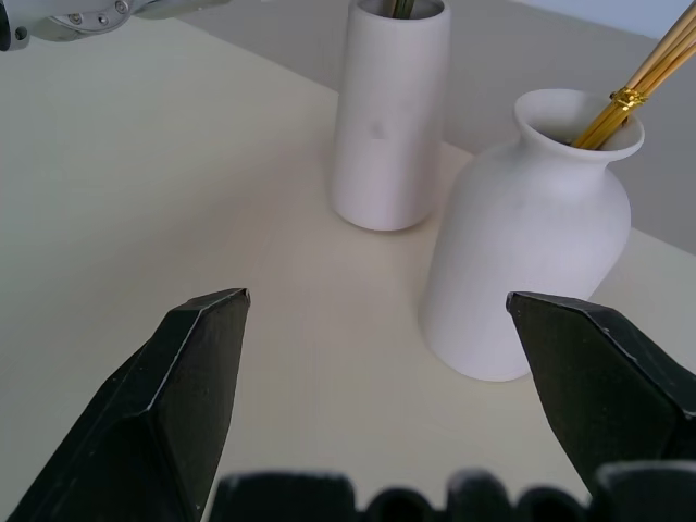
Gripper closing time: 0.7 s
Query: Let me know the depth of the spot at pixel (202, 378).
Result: The camera sees the spot at pixel (202, 378) at a depth of 7.3cm.
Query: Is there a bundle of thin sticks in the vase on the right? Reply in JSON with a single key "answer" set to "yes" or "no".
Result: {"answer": "yes"}
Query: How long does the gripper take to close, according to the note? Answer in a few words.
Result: 0.7 s
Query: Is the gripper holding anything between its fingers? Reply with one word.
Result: No
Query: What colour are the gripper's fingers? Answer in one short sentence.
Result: The gripper's fingers are black.
